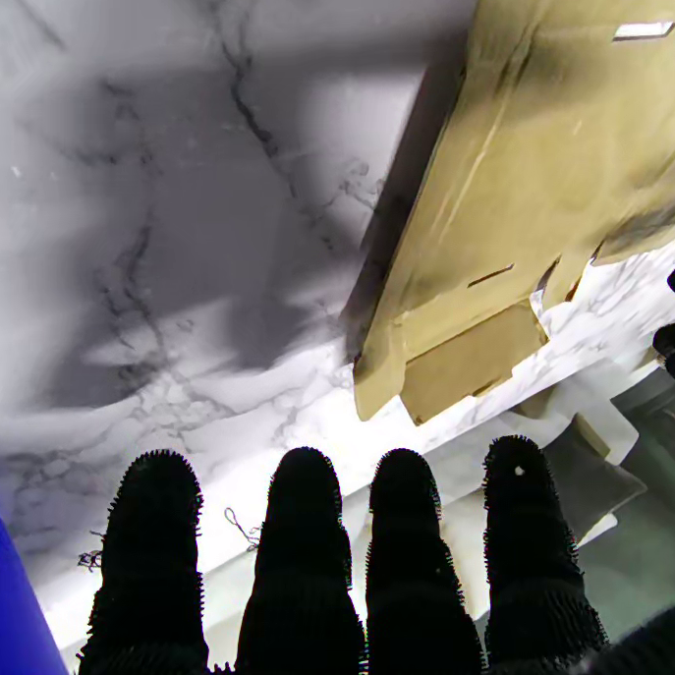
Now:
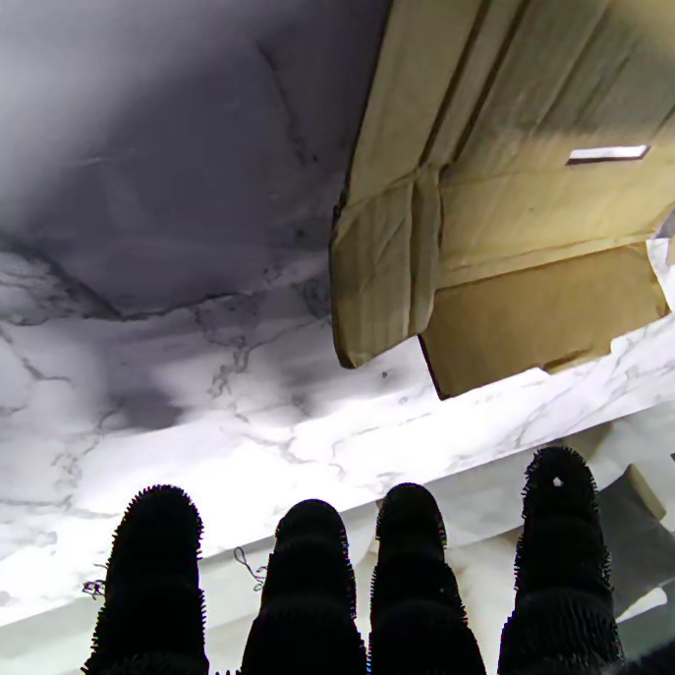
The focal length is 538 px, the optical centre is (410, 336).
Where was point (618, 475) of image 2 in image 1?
[566, 424]
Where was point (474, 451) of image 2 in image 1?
[442, 434]
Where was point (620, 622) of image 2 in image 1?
[580, 546]
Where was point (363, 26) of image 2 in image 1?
[359, 283]
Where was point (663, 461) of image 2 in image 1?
[604, 406]
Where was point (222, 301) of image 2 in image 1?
[286, 396]
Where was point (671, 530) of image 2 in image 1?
[615, 463]
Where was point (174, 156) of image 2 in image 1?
[275, 349]
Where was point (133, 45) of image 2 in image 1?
[267, 322]
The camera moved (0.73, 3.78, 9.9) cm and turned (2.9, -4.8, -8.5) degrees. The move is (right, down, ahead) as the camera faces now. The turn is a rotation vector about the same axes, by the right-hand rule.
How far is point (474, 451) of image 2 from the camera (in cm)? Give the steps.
Same point in image 1: (442, 434)
Lens distortion: small
With the camera's turn undone = (442, 434) rotated by (-2.9, 4.8, 8.5) degrees = (471, 470)
Disparity in y = 470 − 451 = 19 px
Pixels from centre = 470 − 336 = 134 px
Depth = (focal length × move down − pixels from centre × move ahead) / disparity = (538 × 3.78 − 134 × 9.9) / 19 = (2033.64 − 1326.6) / 19 = 707.04 / 19 = 37.2 cm
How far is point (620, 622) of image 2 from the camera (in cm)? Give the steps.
Same point in image 1: (580, 546)
Lens distortion: small
With the camera's turn undone = (580, 546) rotated by (-2.9, 4.8, 8.5) degrees = (598, 612)
Disparity in x = 598 − 620 = -22 px
Pixels from centre = 598 − 410 = 188 px
Depth = (focal length × move right − pixels from centre × move ahead) / disparity = (538 × 0.73 − 188 × 9.9) / (-22) = (392.74 − 1861.2) / (-22) = -1468.46 / (-22) = 66.7 cm
